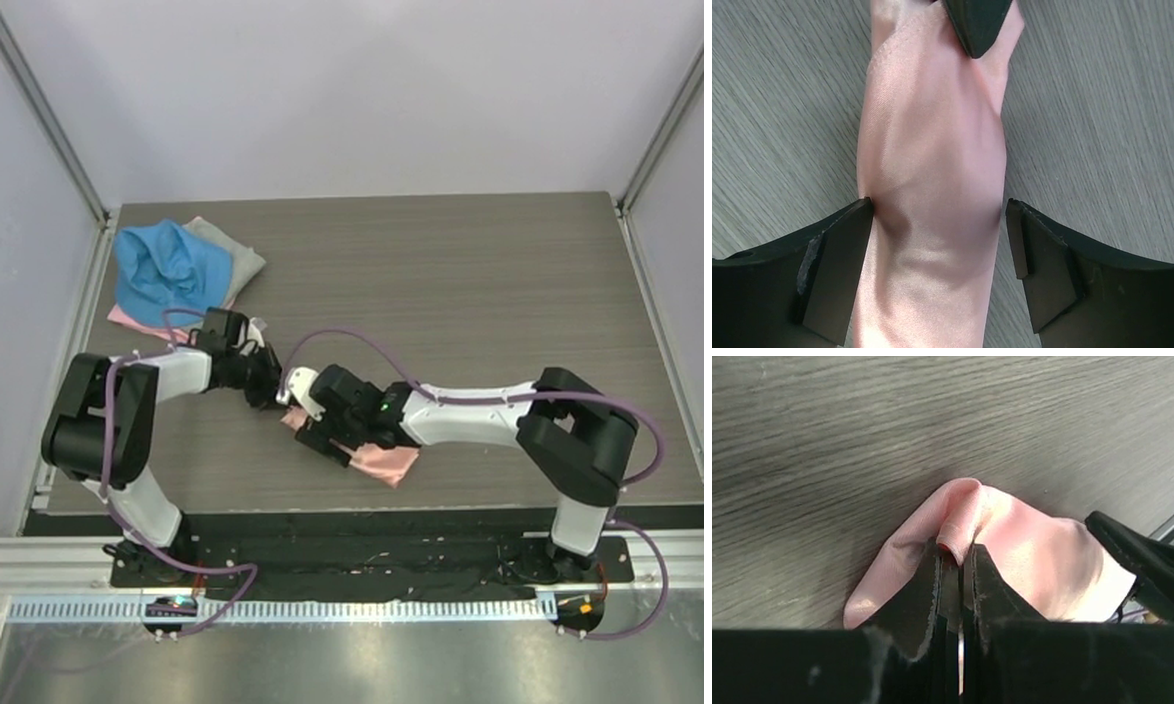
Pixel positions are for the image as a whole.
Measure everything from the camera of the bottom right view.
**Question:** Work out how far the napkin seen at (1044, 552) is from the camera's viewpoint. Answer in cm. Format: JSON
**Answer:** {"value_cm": 18.8}

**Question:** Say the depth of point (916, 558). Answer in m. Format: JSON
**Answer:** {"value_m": 0.146}

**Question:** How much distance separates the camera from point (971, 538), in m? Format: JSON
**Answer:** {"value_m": 0.142}

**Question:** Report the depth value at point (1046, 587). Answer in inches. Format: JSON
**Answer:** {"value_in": 7.7}

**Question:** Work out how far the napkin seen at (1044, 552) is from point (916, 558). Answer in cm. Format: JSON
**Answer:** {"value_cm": 6.5}

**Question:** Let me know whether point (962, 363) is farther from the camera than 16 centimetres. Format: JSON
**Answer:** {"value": false}

